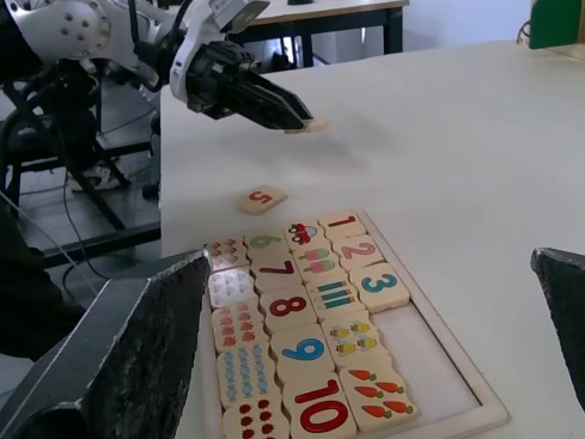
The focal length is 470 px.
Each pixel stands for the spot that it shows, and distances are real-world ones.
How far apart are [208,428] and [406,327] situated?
4.45 inches

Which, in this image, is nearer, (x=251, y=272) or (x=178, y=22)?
(x=251, y=272)

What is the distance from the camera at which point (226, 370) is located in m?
0.235

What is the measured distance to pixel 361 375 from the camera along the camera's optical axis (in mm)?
220

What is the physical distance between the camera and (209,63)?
1.325 ft

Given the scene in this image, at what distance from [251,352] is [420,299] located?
3.93 inches

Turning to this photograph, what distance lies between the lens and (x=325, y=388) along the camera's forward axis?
0.216 meters

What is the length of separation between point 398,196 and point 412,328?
5.91 inches

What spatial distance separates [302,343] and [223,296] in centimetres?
6.8

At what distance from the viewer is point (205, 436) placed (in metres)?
0.210

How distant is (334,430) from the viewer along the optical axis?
0.648 feet

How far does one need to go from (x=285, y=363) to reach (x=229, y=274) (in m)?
0.089

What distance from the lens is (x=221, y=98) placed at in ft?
1.368

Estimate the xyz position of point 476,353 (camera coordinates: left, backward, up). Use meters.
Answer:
(-0.093, -0.226, -0.068)

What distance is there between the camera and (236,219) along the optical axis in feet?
1.235

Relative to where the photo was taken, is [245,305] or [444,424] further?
[245,305]

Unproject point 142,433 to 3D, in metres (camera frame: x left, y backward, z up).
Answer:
(0.022, -0.068, -0.032)

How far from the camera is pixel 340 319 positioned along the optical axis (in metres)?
0.254

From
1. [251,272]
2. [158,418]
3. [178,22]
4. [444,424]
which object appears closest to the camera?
[158,418]

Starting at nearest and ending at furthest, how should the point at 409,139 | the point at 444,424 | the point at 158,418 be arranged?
1. the point at 158,418
2. the point at 444,424
3. the point at 409,139

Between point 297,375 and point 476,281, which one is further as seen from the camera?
point 476,281

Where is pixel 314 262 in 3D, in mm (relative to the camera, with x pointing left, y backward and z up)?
(-14, -303, -29)

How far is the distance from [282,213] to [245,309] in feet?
0.388
